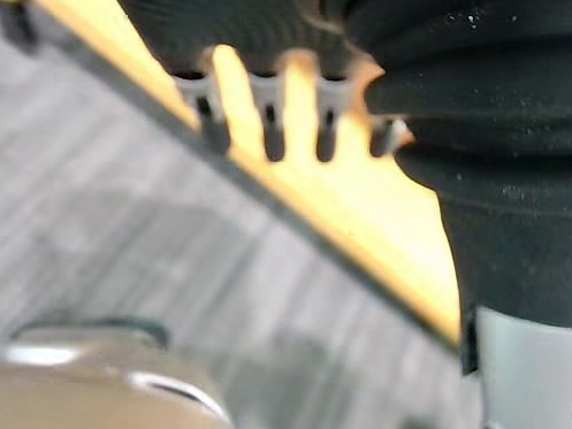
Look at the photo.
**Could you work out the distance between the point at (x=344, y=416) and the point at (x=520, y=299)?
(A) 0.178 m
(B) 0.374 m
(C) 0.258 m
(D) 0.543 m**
(D)

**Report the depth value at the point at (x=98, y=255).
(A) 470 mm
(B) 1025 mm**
(A)

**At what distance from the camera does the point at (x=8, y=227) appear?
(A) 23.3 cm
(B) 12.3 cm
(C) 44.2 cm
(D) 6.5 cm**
(C)

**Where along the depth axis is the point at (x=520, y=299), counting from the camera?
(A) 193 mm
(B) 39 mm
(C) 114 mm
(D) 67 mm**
(D)

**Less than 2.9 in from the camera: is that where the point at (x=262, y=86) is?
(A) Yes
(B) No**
(B)

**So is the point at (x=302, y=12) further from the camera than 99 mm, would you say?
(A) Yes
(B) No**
(B)

